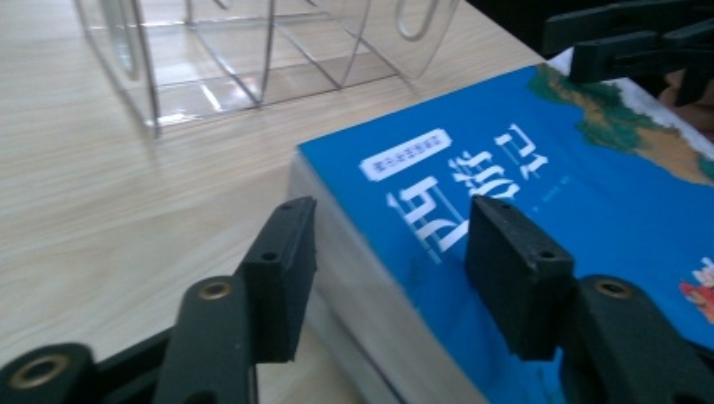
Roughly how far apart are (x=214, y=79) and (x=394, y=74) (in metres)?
0.17

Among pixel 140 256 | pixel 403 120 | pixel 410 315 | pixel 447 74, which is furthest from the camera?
pixel 447 74

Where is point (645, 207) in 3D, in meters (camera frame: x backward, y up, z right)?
(-0.175, -0.003, 0.139)

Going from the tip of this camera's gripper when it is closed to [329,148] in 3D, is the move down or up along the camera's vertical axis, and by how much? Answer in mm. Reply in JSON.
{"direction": "up", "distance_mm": 26}

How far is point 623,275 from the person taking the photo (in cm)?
13.5

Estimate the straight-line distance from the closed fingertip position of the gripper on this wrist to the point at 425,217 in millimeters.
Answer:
26

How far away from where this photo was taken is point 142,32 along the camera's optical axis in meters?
0.16

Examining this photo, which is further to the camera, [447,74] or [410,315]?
[447,74]

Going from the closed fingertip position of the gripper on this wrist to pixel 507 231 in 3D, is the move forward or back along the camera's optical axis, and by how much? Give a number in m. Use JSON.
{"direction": "back", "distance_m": 0.031}

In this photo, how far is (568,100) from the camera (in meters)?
0.21

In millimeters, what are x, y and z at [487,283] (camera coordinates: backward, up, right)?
(-90, -20, 32)

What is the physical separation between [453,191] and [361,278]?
1.94 inches

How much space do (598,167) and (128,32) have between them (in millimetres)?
239

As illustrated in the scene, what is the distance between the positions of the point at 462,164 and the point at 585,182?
2.62 inches

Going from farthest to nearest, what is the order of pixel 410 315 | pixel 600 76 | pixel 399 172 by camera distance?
pixel 600 76, pixel 399 172, pixel 410 315

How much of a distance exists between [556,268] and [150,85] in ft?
0.63

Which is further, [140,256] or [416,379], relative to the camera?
[140,256]

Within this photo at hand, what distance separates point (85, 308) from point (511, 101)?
9.10 inches

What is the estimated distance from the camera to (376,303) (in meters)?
0.13

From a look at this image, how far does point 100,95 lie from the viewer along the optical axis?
0.24m

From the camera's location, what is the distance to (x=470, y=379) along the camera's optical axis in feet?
0.34

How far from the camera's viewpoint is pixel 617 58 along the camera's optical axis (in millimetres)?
205

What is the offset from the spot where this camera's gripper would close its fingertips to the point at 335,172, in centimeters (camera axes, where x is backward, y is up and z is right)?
(-0.6, 1.7, -1.7)

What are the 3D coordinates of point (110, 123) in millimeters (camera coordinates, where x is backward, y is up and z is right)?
(-226, 49, -154)

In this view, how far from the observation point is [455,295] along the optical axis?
9.9 cm

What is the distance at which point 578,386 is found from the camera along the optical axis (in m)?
0.06

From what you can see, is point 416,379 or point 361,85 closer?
point 416,379
